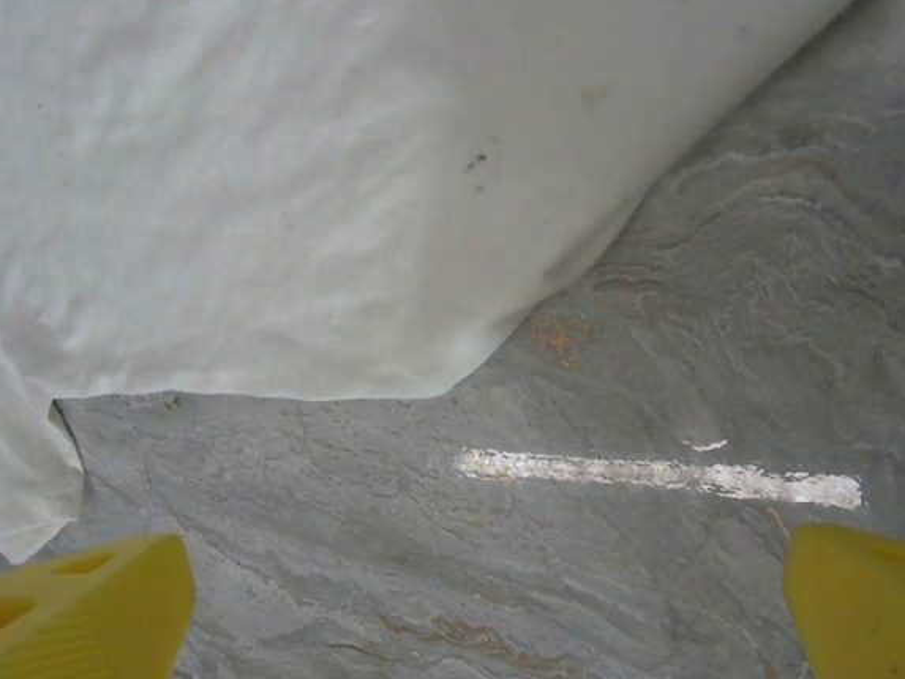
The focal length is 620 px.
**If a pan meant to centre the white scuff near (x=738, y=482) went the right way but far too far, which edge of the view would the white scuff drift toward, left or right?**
left

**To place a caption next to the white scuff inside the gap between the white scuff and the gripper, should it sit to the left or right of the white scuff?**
left

